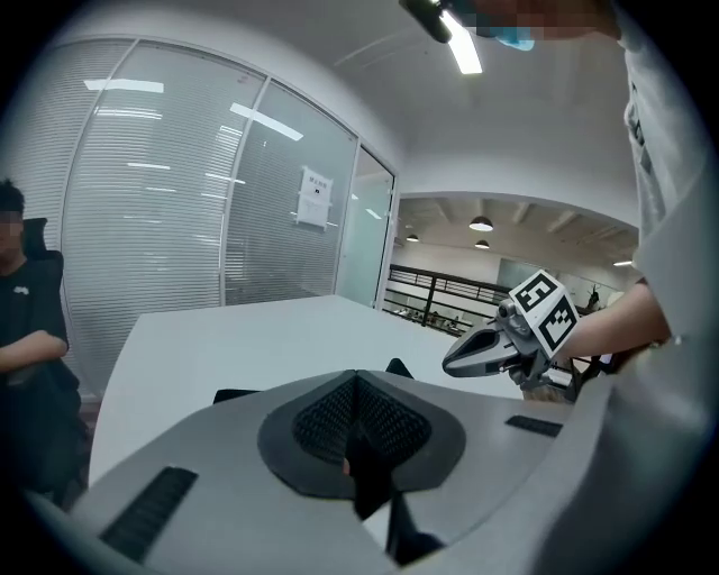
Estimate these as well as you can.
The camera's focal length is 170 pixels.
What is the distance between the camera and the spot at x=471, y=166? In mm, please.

1670

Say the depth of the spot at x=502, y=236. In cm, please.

324.0

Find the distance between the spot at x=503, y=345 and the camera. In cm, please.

17.2

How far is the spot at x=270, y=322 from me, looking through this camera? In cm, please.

54.3

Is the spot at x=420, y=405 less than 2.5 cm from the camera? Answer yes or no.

No.

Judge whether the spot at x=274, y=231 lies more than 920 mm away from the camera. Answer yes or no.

Yes.

